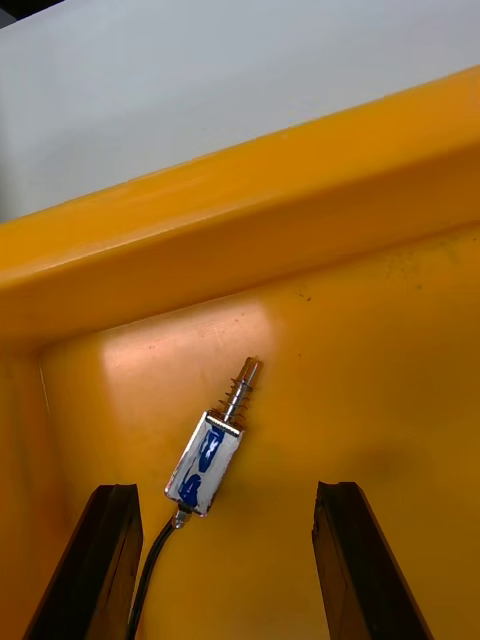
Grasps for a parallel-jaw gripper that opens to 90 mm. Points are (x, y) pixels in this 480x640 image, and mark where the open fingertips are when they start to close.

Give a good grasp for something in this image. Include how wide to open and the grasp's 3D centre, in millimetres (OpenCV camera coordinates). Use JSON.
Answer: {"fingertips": [[169, 419], [264, 470]], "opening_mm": 39, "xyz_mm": [-5, 48, 140]}

